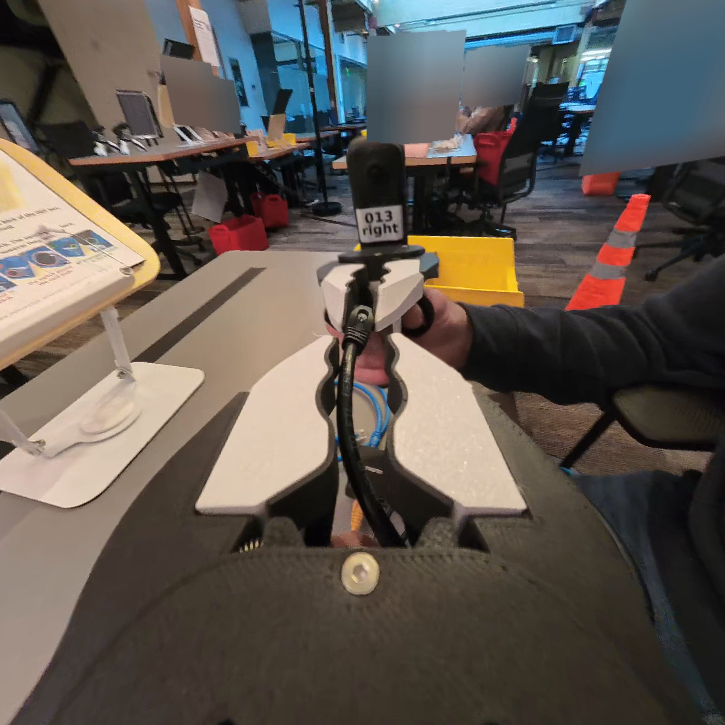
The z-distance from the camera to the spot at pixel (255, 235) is 279.5 cm.
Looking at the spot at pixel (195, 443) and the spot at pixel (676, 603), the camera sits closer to the spot at pixel (195, 443).
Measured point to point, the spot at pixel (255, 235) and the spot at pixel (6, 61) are 617.7 cm apart.
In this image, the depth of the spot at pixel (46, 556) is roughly 29.3 cm.
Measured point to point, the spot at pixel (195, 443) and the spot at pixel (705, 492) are 37.8 cm apart.
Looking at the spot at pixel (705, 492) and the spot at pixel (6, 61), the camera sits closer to the spot at pixel (705, 492).
